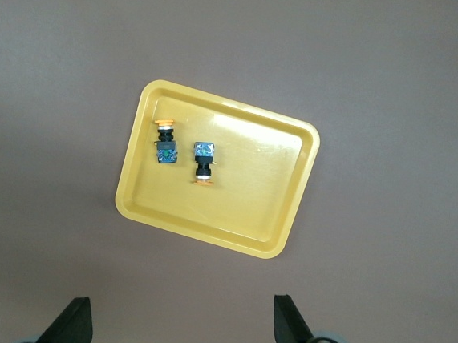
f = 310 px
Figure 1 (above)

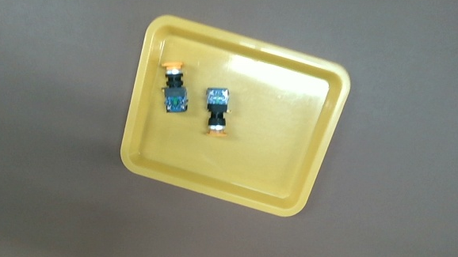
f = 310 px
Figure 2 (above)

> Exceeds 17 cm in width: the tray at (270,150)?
Yes.
